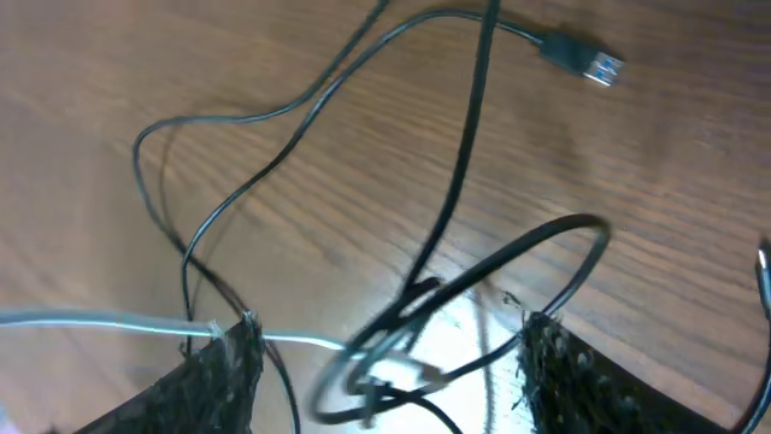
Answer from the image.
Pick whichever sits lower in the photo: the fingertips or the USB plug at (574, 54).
the fingertips
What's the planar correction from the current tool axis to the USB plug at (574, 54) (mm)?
right by 100 millimetres, up by 63 millimetres
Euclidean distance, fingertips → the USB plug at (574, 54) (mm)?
191 millimetres
